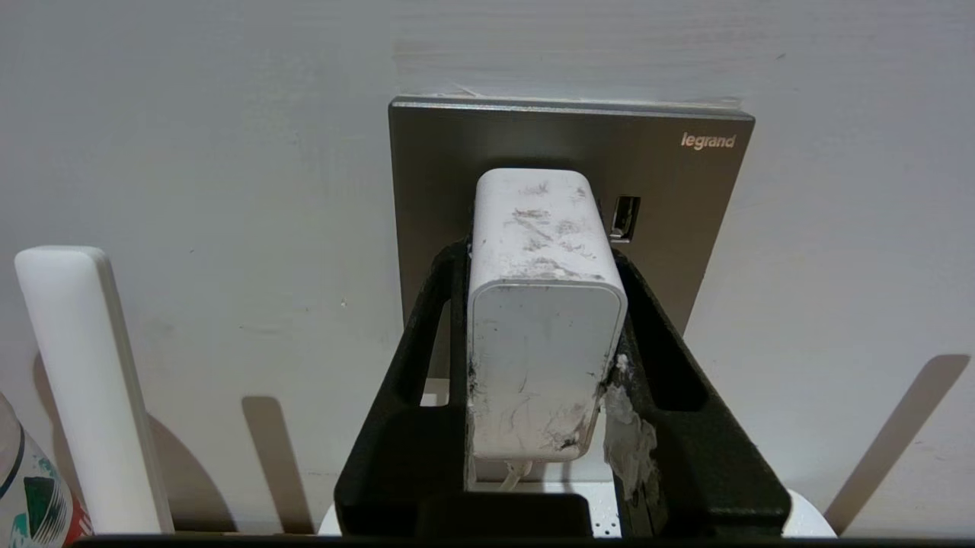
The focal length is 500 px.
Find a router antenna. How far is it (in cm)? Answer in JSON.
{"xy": [84, 380], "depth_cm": 9.2}
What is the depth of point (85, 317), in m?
0.089
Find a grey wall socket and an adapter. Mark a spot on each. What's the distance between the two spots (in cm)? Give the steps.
Grey wall socket: at (449, 167), depth ≈ 12.3 cm
Adapter: at (545, 304), depth ≈ 9.6 cm
Offset across the image ≈ 3.9 cm
Depth offset = 12.3 - 9.6 = 2.7 cm
Total distance = √(offset across the image² + depth offset²) = √(3.9² + 2.7²) = 4.7 cm
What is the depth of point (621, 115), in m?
0.116
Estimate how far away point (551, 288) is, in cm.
9.4
